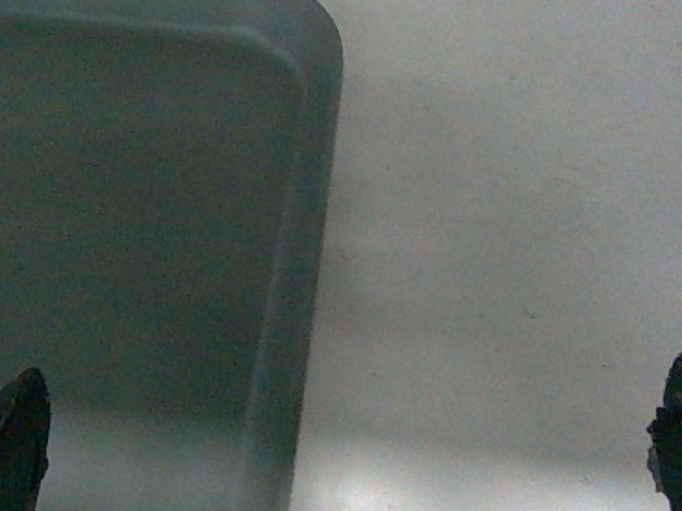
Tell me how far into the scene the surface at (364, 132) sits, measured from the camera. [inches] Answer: Around 7.3 inches.
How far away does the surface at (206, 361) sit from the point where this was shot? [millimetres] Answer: I'd estimate 143 millimetres.
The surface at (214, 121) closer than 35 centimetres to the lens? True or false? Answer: True
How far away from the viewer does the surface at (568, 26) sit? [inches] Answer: Close to 8.3 inches.
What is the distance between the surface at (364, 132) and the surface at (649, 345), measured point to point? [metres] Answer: I get 0.080 metres.
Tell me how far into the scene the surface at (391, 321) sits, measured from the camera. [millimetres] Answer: Roughly 155 millimetres.
